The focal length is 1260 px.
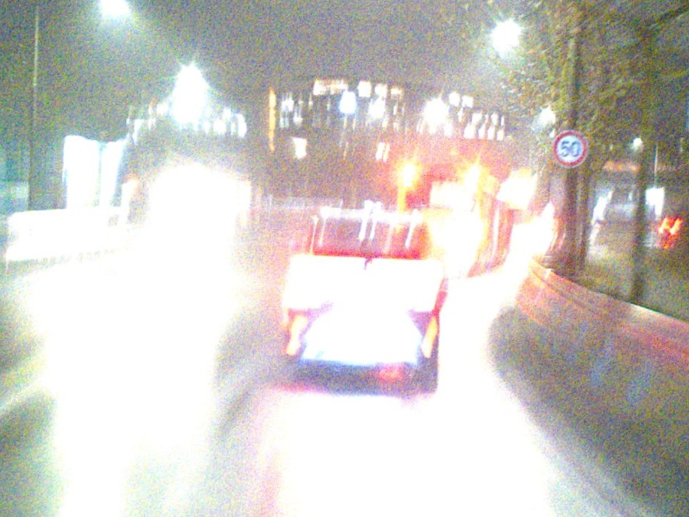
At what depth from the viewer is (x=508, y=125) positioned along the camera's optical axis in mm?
21518

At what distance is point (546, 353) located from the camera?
14597mm

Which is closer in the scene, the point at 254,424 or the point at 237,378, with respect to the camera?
the point at 254,424

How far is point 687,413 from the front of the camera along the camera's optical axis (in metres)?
9.95

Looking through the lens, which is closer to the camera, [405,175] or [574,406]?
[574,406]

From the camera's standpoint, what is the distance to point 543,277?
18763 millimetres

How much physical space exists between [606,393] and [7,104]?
3023 cm

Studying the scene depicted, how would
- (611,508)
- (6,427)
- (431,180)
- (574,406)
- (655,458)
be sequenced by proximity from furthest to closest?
(431,180) → (574,406) → (6,427) → (655,458) → (611,508)

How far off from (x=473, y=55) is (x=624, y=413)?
17.2m

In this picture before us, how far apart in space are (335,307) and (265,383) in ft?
3.31

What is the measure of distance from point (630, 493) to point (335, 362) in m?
5.48

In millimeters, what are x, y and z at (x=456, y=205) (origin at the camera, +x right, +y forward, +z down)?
(3261, 36868, -1481)

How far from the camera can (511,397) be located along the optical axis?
11816 millimetres

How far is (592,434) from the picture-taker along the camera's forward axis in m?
8.99

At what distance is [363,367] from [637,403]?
2914 mm

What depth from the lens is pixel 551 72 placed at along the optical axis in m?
21.3

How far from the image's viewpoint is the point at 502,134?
2150 cm

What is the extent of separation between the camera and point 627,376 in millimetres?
12765

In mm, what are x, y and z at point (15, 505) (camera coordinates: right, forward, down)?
(-1785, 6787, 1277)

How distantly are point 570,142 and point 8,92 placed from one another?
22.2 metres

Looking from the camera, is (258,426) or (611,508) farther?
(258,426)

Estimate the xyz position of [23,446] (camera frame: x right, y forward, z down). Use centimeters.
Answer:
(-211, 824, 118)

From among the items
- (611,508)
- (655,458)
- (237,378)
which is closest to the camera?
(611,508)
